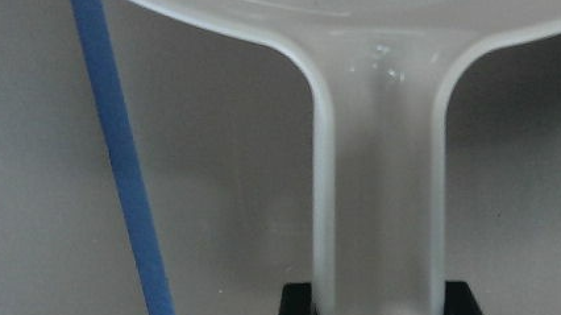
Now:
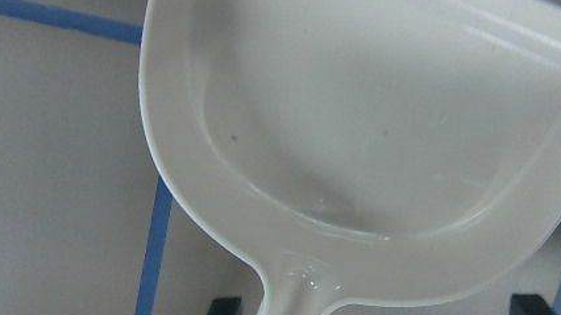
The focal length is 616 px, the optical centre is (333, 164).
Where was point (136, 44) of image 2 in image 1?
out of view
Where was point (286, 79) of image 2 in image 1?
out of view
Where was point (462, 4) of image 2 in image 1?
out of view
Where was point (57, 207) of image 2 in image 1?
out of view
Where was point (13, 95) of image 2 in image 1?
out of view
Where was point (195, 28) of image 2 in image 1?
out of view
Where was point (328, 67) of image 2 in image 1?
out of view
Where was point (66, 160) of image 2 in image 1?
out of view
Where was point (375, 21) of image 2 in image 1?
out of view
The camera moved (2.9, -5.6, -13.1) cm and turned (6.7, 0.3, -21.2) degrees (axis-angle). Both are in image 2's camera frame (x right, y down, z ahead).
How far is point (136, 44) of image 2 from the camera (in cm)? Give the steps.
In image 1: out of view, so can't triangulate
Depth by eye ≈ 32.6 cm
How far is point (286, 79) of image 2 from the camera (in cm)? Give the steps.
In image 1: out of view, so can't triangulate
Depth by eye ≈ 32.9 cm
